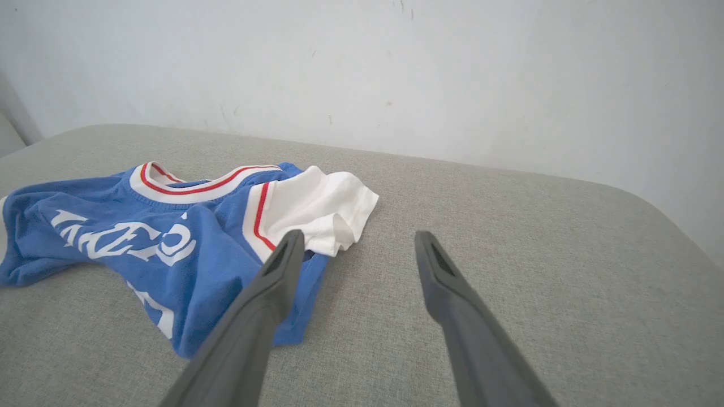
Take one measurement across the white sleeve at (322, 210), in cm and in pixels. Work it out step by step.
Real span ≈ 12.8 cm
Opposite edges: (245, 216), (374, 207)
Apparent span = √((374 − 245)² + (216 − 207)²) = 129 px
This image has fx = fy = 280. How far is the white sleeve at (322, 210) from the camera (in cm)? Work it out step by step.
Depth = focal length × real span / apparent span = 280 × 12.8 / 129 = 27.8 cm
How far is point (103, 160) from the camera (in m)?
0.384
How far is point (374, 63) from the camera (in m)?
0.504
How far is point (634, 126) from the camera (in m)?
0.464
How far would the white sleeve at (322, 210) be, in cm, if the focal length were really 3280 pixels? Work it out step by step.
Depth = focal length × real span / apparent span = 3280 × 12.8 / 129 = 325.5 cm
